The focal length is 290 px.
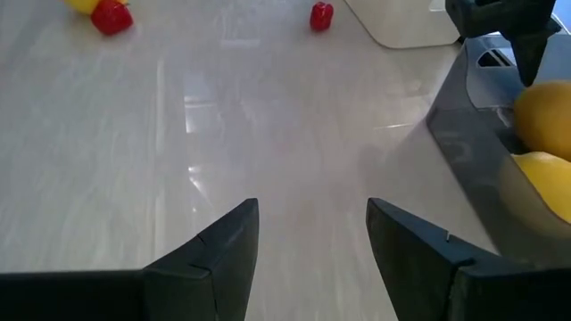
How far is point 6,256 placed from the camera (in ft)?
0.573

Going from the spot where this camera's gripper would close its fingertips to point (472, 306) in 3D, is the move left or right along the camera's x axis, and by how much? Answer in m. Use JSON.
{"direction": "right", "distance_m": 0.024}

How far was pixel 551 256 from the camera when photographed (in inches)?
7.26

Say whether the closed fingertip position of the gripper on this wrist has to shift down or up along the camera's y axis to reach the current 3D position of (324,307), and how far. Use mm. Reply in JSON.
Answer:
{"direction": "down", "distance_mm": 74}

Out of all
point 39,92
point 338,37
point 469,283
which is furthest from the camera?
point 338,37

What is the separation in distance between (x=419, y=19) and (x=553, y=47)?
4.95 inches

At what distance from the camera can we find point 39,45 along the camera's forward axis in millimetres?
283

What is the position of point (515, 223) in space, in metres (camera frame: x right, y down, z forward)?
(0.161, 0.044, 0.205)

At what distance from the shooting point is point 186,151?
0.234m

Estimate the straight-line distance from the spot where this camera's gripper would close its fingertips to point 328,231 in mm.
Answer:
109

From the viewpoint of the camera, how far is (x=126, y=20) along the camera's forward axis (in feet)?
0.992

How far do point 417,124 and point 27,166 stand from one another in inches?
13.00

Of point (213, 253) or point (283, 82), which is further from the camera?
point (283, 82)

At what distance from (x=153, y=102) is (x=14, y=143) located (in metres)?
0.104

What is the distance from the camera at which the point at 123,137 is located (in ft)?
0.766

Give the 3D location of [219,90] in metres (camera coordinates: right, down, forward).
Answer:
(-0.068, -0.068, 0.278)

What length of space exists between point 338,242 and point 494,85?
8.45 inches

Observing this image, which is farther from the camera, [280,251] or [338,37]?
[338,37]

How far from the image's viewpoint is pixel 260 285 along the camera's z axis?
185 millimetres

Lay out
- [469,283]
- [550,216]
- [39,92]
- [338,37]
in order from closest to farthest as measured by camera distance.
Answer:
[469,283]
[550,216]
[39,92]
[338,37]

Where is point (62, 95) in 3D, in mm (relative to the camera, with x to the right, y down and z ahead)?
(-198, -57, 250)

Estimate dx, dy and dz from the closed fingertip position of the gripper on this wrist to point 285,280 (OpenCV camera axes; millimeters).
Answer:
(-13, 59, 80)

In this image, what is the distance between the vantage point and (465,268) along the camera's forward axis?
0.059m

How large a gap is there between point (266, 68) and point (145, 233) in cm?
19.9

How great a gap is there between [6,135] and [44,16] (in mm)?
170

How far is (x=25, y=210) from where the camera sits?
0.627 feet

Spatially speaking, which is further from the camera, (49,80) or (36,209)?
(49,80)
